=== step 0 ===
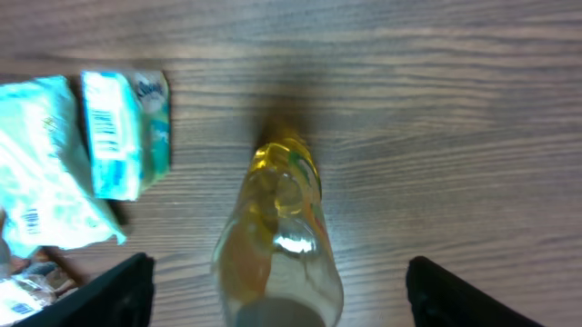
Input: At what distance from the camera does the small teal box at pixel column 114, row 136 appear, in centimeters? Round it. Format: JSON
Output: {"result_cm": 16}
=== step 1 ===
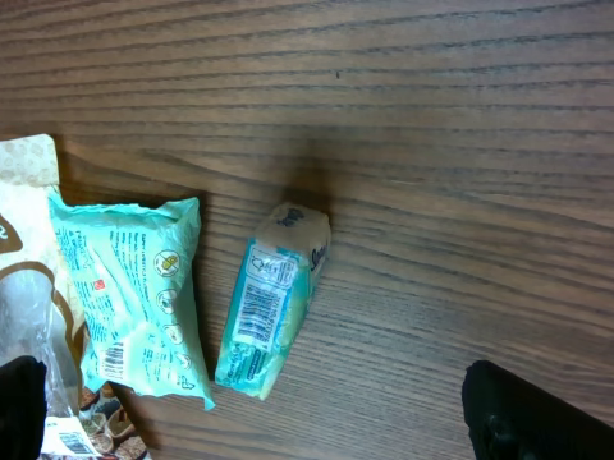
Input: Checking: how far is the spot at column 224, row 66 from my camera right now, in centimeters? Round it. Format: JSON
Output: {"result_cm": 18}
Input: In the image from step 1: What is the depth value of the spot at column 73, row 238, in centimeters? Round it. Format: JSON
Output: {"result_cm": 19}
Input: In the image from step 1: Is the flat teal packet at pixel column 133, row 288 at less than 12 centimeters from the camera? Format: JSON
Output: {"result": false}
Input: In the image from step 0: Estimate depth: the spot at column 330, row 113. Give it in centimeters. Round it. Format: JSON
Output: {"result_cm": 21}
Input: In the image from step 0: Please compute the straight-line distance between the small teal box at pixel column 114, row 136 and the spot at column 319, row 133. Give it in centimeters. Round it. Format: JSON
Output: {"result_cm": 13}
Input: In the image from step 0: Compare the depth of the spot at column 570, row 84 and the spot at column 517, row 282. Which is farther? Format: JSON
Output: {"result": "spot at column 517, row 282"}
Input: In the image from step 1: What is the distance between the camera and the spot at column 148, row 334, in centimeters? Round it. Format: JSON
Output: {"result_cm": 22}
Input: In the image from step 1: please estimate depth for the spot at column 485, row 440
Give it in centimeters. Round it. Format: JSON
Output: {"result_cm": 9}
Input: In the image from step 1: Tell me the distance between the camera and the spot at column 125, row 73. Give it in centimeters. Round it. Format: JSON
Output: {"result_cm": 19}
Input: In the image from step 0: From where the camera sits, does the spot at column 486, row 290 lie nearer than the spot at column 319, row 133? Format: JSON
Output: {"result": false}
